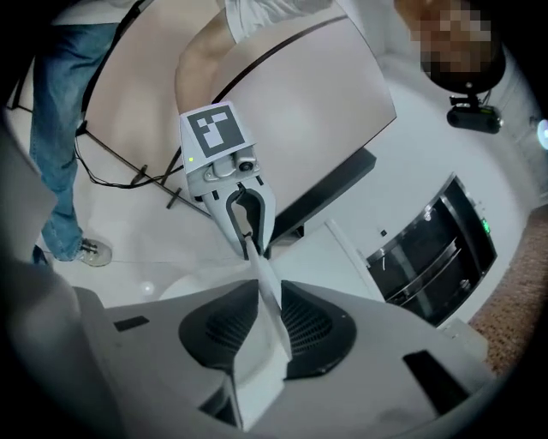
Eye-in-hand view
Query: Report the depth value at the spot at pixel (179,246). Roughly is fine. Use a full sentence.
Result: Along the camera's viewing axis, the spot at pixel (179,246) is 67 centimetres out.
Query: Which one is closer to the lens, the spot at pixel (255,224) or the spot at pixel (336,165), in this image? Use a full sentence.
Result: Of the two, the spot at pixel (255,224) and the spot at pixel (336,165), the one nearest the camera is the spot at pixel (255,224).
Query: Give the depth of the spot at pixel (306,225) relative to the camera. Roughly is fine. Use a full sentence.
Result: By my estimate, the spot at pixel (306,225) is 236 centimetres from the camera.
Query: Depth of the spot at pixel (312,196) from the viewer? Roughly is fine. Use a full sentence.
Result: The range from the camera to the spot at pixel (312,196) is 97 centimetres.
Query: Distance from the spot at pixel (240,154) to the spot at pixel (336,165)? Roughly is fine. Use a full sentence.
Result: The real-world distance between the spot at pixel (336,165) and the spot at pixel (240,154) is approximately 100 centimetres.
